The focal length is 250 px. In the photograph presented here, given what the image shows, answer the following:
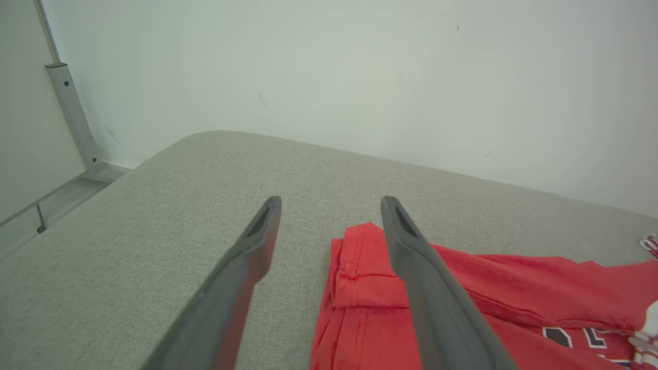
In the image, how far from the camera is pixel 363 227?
238 mm

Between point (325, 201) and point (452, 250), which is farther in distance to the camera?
point (325, 201)

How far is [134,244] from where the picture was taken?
0.748ft

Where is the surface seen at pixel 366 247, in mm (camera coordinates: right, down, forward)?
(35, 60, 215)

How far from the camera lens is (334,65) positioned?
535mm

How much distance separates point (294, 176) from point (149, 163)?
8.35 inches

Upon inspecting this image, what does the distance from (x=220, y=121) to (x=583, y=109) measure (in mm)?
840

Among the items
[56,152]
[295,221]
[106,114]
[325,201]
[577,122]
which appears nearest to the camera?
[295,221]

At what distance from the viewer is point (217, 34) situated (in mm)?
533

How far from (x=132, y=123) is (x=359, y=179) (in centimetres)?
66.1

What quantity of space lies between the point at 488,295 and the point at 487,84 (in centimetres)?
48.0

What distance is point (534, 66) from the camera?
48.8 centimetres

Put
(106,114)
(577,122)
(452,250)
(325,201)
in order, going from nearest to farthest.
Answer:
(452,250)
(325,201)
(577,122)
(106,114)

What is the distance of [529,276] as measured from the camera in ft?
0.706

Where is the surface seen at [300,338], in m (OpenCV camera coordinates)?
(-0.018, 0.117, 0.180)

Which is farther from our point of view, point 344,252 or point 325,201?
point 325,201

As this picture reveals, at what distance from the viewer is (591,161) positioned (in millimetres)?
566

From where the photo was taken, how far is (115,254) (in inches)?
8.56

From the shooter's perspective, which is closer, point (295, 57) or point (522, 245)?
point (522, 245)

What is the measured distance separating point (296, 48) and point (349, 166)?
30.6cm

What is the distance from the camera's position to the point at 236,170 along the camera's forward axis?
34.4cm

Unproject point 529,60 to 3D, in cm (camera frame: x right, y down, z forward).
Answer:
(41.4, -23.9, 48.5)

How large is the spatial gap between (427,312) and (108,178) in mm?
902
